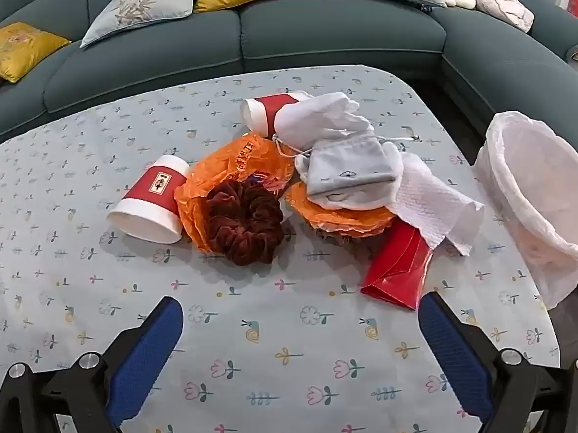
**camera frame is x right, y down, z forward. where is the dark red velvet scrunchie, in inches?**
(-2.0, 0.2, 10.9)

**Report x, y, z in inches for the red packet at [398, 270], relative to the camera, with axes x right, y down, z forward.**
(3.3, 2.0, 9.3)

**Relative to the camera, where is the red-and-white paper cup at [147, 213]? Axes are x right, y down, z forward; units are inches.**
(-5.6, 0.1, 10.1)

